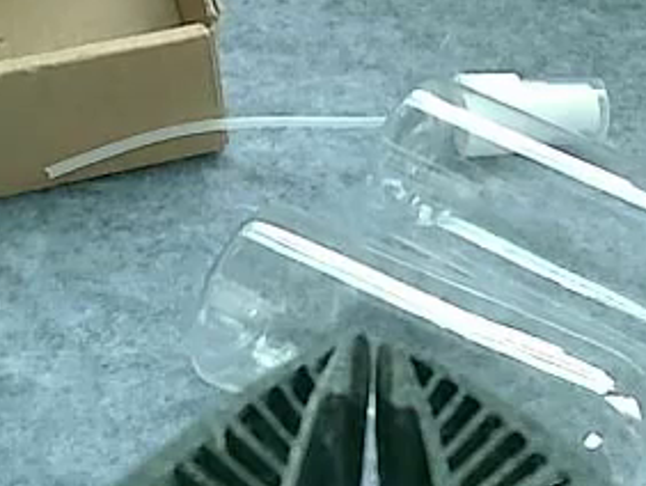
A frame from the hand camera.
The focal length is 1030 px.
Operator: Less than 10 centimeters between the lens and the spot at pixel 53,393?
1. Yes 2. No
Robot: 2
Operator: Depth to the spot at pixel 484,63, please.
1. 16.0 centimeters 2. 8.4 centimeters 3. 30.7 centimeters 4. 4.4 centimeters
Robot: 3
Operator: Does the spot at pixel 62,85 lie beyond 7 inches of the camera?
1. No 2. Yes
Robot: 2
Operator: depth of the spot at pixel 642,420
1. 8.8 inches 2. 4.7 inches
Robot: 1
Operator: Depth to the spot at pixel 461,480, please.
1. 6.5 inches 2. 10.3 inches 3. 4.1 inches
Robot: 3
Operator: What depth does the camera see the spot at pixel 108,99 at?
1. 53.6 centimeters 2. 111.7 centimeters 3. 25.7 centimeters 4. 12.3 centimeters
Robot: 3
